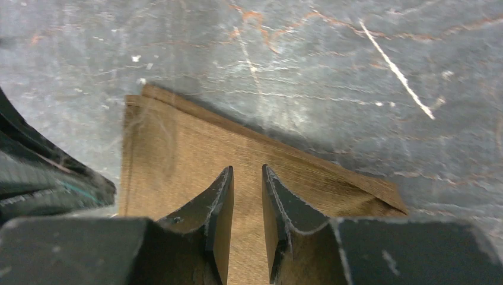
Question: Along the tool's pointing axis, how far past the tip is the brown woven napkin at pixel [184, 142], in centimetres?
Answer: 6 centimetres

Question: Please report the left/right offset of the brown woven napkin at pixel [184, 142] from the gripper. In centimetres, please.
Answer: Left 6 centimetres

